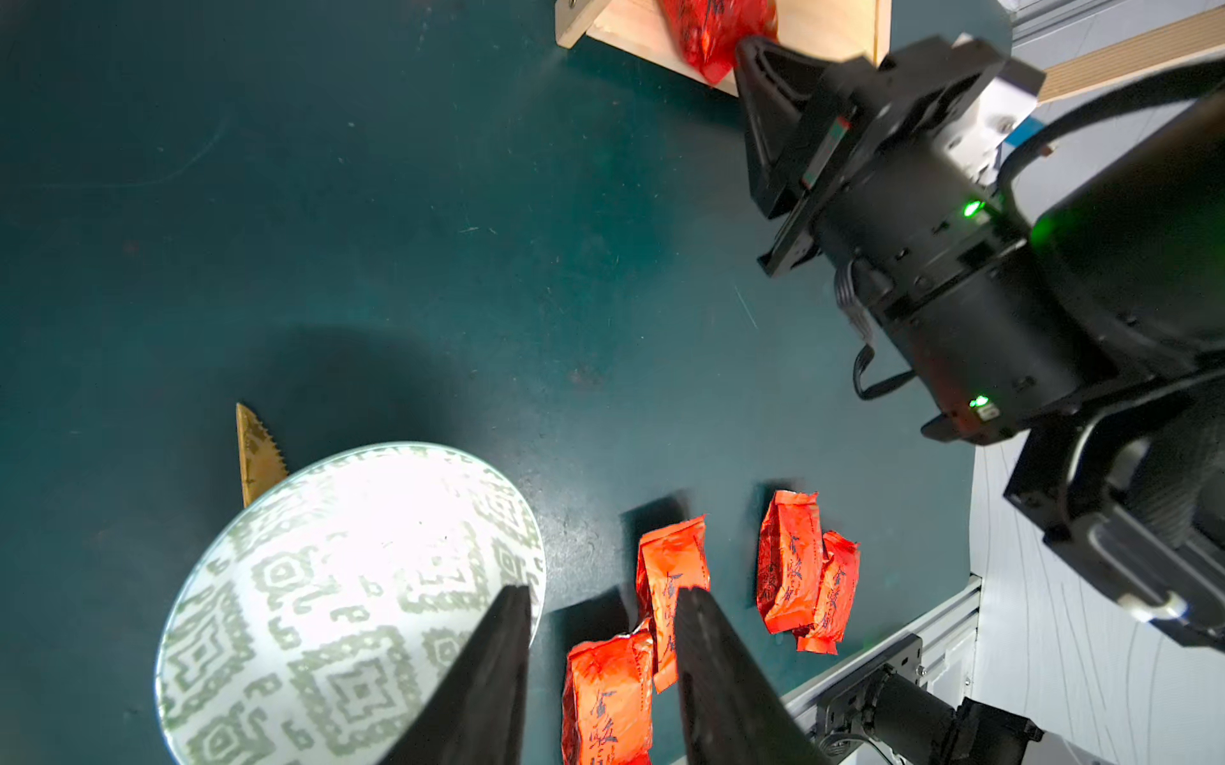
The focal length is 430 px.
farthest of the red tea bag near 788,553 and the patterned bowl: the red tea bag
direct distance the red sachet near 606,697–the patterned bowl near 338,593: 15.0 centimetres
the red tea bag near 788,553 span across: 5.3 centimetres
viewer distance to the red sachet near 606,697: 23.7 centimetres
